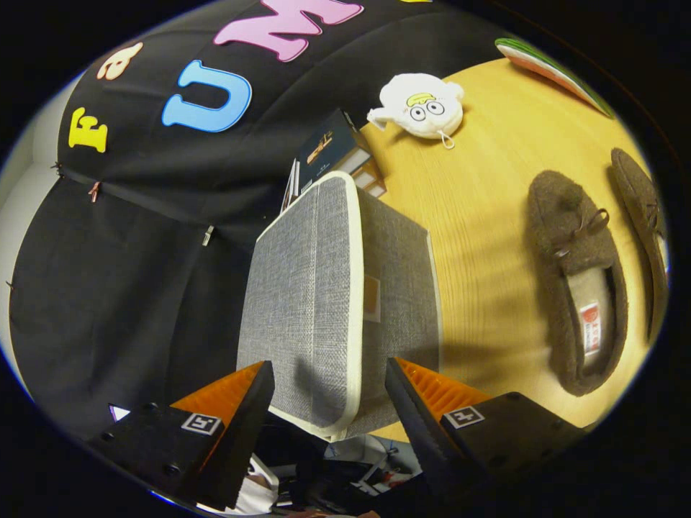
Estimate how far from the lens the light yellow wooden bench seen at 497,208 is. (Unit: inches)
around 10.2 in
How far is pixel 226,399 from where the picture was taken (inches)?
around 3.3 in
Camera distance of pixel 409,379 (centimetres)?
around 11.3 cm
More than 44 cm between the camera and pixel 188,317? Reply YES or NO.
YES
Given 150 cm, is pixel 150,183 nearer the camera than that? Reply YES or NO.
YES
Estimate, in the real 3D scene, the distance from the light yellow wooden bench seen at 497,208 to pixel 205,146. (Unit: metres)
around 0.885 m
